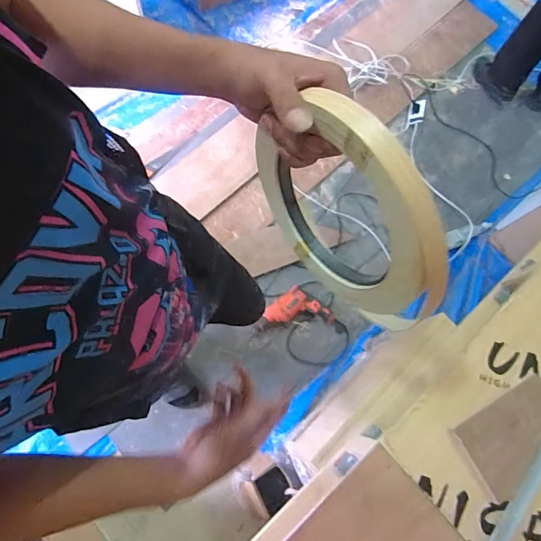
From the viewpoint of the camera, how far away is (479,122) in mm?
1781

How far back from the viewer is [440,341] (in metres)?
0.993

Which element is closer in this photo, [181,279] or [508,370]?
[181,279]

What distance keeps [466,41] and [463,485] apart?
6.146 feet

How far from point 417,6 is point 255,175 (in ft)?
3.283

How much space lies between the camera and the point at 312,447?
0.947 metres

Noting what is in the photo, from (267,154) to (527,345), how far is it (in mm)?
611

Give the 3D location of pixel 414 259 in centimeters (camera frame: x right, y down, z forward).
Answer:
(11.2, -0.8, 32.4)

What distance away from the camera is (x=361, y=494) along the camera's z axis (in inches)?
25.50

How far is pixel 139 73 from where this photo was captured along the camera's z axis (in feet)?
1.266

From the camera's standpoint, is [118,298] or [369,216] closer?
[118,298]

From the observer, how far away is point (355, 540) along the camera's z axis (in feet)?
2.061

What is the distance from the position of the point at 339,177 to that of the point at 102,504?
1416 mm

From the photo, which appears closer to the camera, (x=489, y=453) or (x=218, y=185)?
(x=489, y=453)

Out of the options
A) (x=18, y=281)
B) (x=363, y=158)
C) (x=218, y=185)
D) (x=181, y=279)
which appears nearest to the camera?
(x=18, y=281)

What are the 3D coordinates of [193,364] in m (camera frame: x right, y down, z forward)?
(-0.260, 0.315, 1.391)

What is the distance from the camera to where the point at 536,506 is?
659mm

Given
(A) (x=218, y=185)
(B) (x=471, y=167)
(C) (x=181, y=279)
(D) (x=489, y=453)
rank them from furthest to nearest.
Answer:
1. (B) (x=471, y=167)
2. (A) (x=218, y=185)
3. (D) (x=489, y=453)
4. (C) (x=181, y=279)

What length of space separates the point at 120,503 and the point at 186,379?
0.948 m

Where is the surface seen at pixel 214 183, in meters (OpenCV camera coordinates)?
(-0.212, -0.329, 1.560)

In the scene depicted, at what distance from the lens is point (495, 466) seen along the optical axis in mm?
650

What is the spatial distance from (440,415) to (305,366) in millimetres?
777

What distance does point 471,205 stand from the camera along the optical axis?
1676mm
